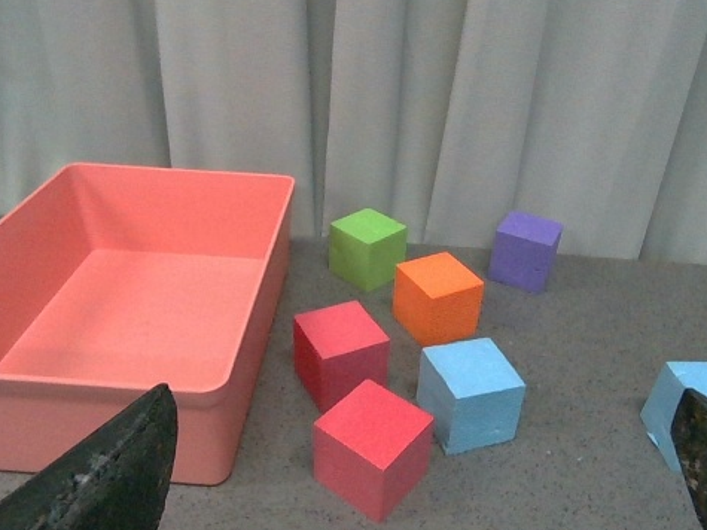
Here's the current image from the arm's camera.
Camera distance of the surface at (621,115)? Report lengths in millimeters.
632 millimeters
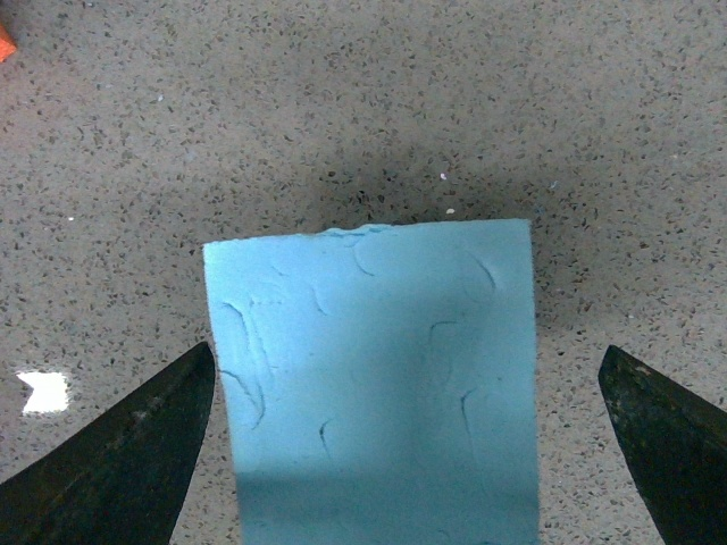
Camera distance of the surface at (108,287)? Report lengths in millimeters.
196 millimeters
